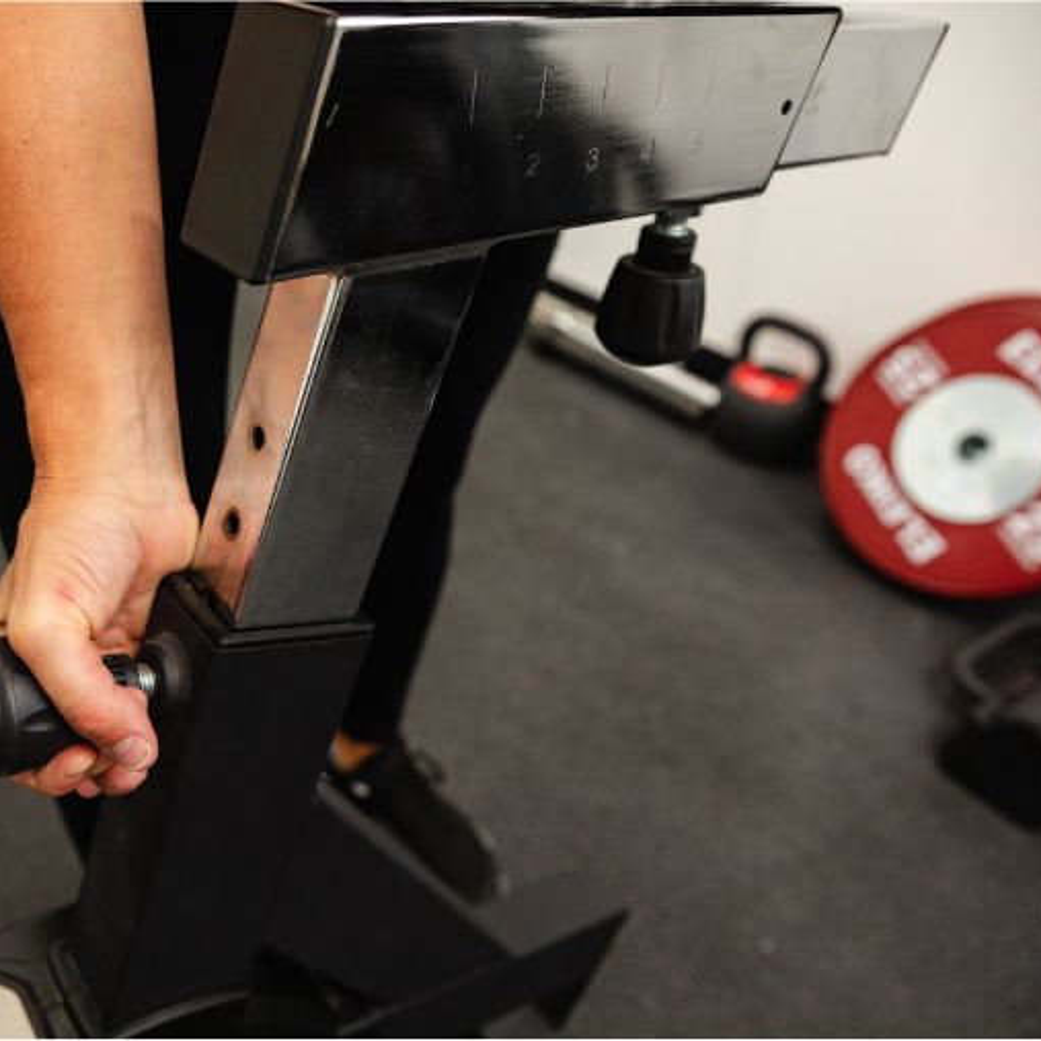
What's the black plastic cap at <651, 313>'s width?
[1] 3cm
[2] 12cm
[3] 5cm
[4] 8cm
3
What's the actual width across the black kettlebell?
[1] 17cm
[2] 9cm
1
So how far away from us is the black plastic cap at <651, 313> in this picture?
[1] 53cm
[2] 27cm
1
